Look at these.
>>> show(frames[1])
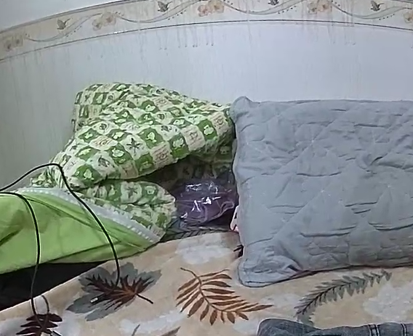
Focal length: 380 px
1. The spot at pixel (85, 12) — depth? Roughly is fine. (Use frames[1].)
Its depth is about 99 centimeters.
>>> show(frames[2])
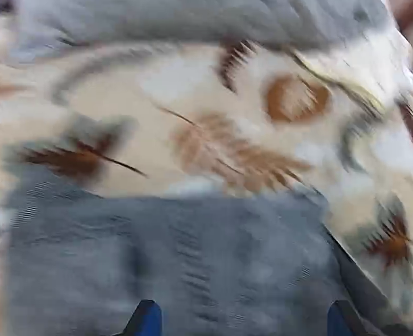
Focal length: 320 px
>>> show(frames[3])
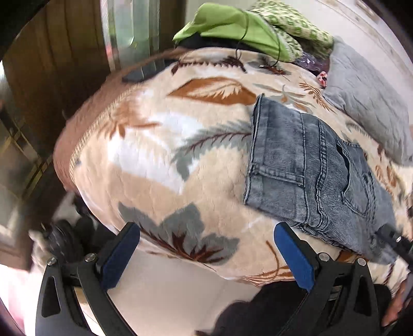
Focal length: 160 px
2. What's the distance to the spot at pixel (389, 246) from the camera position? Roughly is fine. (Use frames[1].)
I'd estimate 61 centimeters.
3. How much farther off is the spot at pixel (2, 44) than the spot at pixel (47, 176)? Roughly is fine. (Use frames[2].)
18 centimeters more distance.
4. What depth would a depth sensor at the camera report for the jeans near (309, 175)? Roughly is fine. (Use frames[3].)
Maybe 16 centimeters.
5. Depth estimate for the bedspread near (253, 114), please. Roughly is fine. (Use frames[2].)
Maybe 41 centimeters.
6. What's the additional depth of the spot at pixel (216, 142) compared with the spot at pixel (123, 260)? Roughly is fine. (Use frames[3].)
Around 12 centimeters, I think.
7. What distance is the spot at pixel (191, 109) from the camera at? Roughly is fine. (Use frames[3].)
That's 22 centimeters.
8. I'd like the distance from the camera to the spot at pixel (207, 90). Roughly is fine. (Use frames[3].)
About 25 centimeters from the camera.
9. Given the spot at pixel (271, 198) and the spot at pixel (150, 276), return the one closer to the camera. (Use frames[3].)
Pretty sure it's the spot at pixel (271, 198).
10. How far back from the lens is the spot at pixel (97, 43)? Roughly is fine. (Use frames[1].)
About 101 centimeters.
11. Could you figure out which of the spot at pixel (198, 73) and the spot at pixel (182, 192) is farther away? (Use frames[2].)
I think the spot at pixel (198, 73).
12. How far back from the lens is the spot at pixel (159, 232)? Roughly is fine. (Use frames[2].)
The spot at pixel (159, 232) sits about 22 centimeters away.
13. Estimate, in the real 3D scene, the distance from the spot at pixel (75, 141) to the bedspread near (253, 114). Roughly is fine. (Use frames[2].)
Around 22 centimeters.
